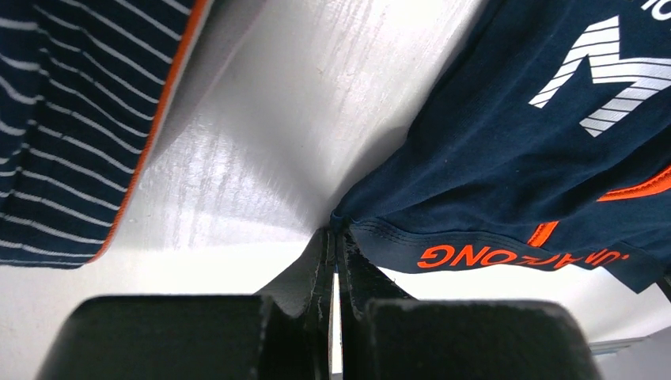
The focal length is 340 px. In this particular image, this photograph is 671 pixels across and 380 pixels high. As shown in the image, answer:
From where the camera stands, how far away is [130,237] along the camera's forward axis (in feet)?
0.426

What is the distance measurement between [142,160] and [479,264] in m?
0.169

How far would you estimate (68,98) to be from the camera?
76mm

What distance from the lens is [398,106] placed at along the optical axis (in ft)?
0.382

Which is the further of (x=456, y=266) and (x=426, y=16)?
(x=456, y=266)

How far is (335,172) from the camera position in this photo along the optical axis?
0.435ft

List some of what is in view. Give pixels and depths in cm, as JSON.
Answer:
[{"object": "striped briefs", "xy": [63, 118], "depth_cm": 7.8}]

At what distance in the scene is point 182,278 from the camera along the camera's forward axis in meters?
0.159

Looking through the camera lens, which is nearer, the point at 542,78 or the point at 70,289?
the point at 542,78

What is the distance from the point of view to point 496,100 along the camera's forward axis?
0.353ft

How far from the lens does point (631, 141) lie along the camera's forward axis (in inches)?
5.25

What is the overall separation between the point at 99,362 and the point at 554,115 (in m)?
0.141

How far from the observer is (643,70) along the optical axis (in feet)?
0.369

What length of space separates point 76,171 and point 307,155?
67 millimetres

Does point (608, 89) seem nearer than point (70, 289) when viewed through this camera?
Yes

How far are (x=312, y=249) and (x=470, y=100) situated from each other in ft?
0.231

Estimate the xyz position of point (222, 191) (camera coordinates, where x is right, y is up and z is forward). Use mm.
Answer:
(-42, 2, 125)

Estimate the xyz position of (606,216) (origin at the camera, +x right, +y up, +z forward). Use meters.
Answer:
(0.145, -0.011, 0.178)
